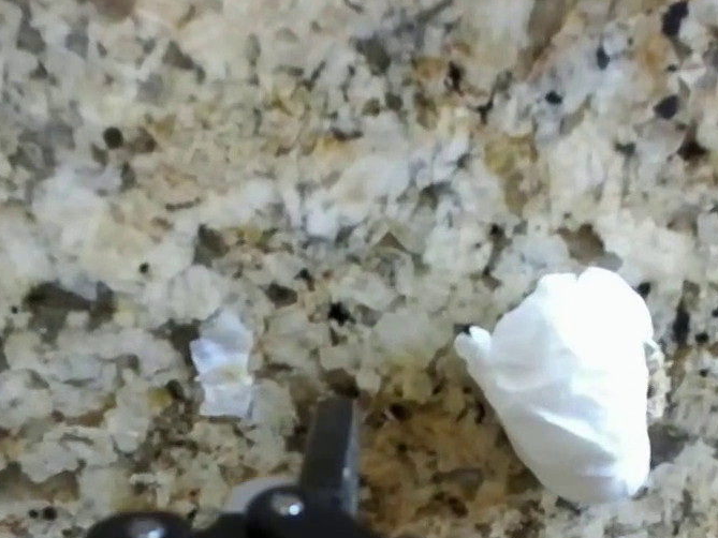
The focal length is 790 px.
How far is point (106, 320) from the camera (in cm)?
19.5
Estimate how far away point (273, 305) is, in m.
0.20
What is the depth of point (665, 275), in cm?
20.3
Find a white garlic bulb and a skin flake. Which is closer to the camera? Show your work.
White garlic bulb: pixel (577, 387), depth ≈ 16.8 cm
Skin flake: pixel (226, 367), depth ≈ 20.0 cm
Comparison: 16.8 < 20.0
Closer: white garlic bulb
